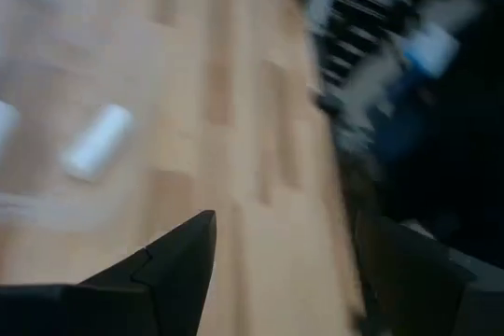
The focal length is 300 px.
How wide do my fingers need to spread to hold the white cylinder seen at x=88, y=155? Roughly 3.3 cm.
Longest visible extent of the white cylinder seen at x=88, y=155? It's 7.8 cm long.
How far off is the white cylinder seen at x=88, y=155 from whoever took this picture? That's 28.1 cm.
